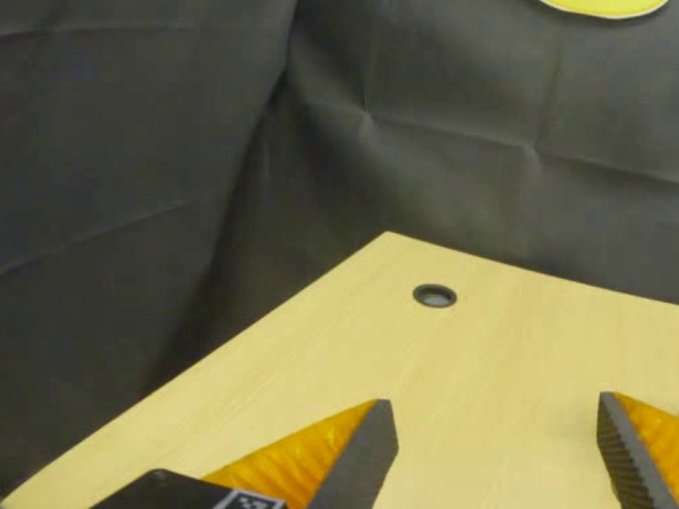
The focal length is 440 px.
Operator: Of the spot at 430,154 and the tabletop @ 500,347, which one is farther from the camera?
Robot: The spot at 430,154.
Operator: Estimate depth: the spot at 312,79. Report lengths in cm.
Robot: Around 89.1 centimeters.
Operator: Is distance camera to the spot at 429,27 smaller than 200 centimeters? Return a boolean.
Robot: True
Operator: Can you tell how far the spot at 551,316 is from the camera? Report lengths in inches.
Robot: Around 21.0 inches.
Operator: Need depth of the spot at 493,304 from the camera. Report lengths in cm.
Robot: Around 56.7 centimeters.
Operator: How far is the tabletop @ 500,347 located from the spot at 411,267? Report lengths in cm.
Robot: Around 22.7 centimeters.
